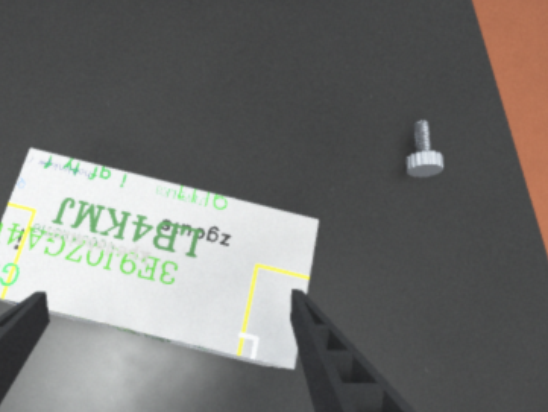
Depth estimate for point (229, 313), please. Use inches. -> 9.0
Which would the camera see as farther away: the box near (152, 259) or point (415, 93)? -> point (415, 93)
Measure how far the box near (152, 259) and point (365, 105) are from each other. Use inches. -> 8.6
